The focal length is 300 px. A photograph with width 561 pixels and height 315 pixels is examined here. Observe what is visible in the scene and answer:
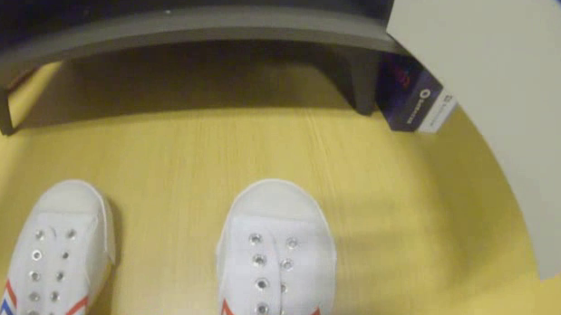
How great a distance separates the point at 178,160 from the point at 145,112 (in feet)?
0.322

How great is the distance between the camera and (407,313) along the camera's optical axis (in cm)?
19.3

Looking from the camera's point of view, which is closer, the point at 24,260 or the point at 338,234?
the point at 24,260

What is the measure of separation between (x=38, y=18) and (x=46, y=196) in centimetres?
34.2

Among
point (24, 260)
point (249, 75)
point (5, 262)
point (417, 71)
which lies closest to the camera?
point (24, 260)

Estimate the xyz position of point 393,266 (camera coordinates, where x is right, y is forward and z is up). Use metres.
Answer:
(0.103, 0.221, -0.099)

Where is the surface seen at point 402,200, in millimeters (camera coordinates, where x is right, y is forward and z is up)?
(124, 270, -42)

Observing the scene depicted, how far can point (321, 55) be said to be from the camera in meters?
0.449

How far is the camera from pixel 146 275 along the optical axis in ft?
0.613

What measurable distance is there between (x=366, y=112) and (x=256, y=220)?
9.04 inches

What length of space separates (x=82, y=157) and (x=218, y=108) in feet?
0.545

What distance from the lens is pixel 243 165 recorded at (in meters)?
0.272

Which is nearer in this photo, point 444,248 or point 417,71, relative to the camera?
point 444,248

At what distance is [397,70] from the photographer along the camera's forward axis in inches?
12.37

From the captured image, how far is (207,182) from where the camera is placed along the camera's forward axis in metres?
0.253

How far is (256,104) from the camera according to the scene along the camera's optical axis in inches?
13.30

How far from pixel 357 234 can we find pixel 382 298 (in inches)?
2.57

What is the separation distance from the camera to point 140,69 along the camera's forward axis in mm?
380

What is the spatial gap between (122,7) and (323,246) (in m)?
0.372

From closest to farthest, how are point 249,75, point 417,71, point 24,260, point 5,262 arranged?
1. point 24,260
2. point 5,262
3. point 417,71
4. point 249,75

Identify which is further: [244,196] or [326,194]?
[326,194]

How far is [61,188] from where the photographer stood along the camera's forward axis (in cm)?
18.4

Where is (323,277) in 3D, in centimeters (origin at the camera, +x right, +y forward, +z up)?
(3.2, 17.6, -8.8)
